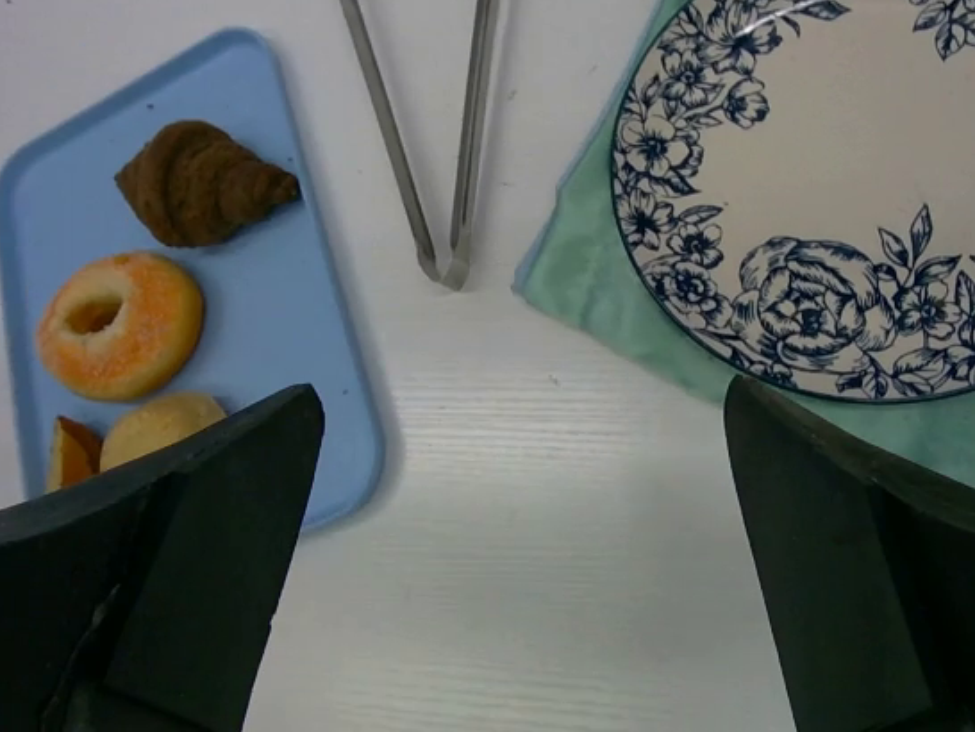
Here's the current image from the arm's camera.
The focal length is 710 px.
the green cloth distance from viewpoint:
328 mm
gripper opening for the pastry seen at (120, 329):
86 mm
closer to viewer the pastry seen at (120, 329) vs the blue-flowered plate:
the blue-flowered plate
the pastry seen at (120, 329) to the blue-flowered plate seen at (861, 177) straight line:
372 mm
